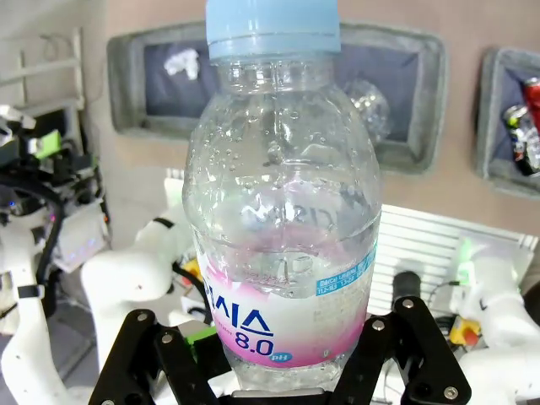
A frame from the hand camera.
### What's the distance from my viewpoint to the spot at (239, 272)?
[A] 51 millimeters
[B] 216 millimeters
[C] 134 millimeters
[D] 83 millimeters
D

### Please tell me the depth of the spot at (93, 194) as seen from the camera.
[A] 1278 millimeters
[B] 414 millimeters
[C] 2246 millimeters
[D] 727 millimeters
C

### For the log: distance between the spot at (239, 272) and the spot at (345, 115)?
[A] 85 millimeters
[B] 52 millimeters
B

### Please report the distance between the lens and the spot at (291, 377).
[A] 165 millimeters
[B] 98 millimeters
B

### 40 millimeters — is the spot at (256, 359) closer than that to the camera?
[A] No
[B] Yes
A

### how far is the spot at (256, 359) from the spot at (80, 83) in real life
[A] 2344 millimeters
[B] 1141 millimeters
A

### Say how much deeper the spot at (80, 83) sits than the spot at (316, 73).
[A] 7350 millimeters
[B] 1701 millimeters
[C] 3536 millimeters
B

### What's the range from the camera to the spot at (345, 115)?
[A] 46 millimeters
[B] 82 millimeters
B

